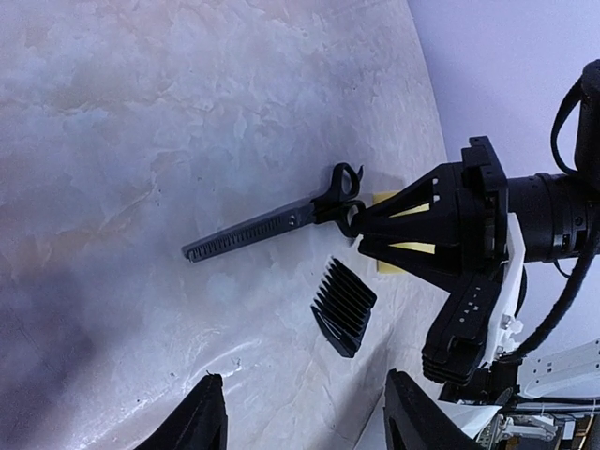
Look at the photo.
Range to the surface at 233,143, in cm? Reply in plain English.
15.8 cm from the camera.

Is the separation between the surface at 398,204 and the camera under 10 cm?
no

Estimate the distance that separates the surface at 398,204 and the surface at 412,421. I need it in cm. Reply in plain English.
It's about 16.7 cm.

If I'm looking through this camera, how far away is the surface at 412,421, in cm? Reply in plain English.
6.8 cm or so.

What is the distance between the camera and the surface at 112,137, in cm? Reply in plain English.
10.8 cm.

